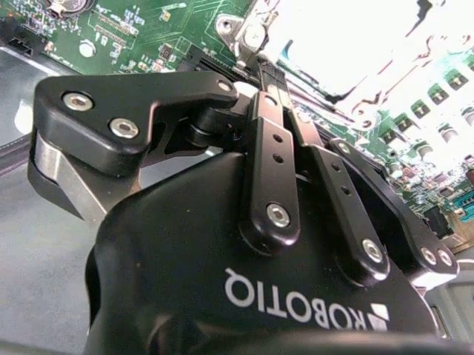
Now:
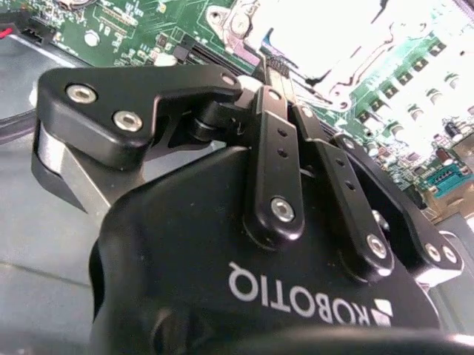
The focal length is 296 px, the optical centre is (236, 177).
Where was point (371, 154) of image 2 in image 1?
[395, 175]
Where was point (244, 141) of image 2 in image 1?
moved
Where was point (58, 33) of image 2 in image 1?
[50, 43]
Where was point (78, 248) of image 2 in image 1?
[64, 307]
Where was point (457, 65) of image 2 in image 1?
out of view
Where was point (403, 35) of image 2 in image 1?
[441, 49]
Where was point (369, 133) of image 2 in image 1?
[393, 153]
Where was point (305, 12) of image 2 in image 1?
[330, 23]
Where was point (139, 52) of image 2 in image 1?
[140, 64]
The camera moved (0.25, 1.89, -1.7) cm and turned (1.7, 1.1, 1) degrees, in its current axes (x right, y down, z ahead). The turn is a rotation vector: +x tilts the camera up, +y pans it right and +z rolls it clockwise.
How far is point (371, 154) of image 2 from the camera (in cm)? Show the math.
In image 1: (395, 175)
Lens distortion: small
Without the rotation = (395, 175) rotated by (-1.7, -1.1, -1) degrees = (388, 181)
Disparity in y = 181 - 154 = 27 px
Pixels from centre = 181 - 177 = 4 px
Depth = (focal length * move down - pixels from centre * move ahead) / disparity = (296 * 1.89 - 4 * (-1.7)) / 27 = (559.44 - (-6.8)) / 27 = 566.24 / 27 = 21.0 cm
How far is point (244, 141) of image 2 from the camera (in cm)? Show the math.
In image 1: it moved, so can't triangulate
Depth ≈ 10.0 cm
